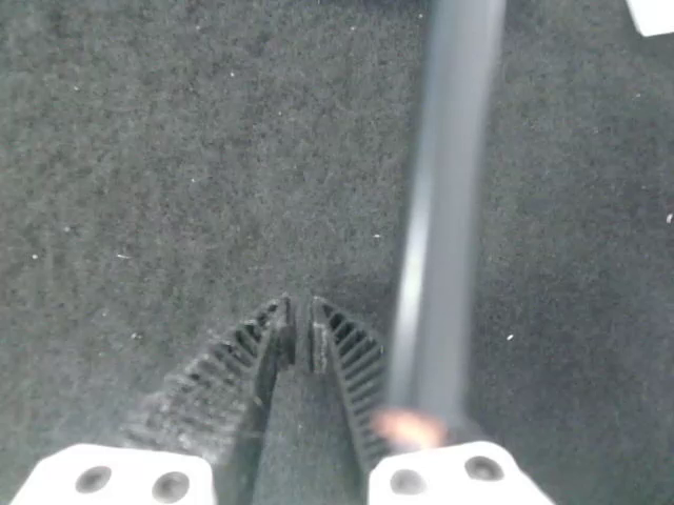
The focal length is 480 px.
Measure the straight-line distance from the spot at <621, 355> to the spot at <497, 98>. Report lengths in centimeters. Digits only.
7.9
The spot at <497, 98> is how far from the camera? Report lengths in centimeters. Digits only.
13.8
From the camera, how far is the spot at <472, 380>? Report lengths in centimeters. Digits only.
13.2
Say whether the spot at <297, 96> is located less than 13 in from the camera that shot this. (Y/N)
Y.
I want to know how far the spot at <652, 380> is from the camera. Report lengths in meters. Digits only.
0.130
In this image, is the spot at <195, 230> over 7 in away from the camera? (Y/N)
N.
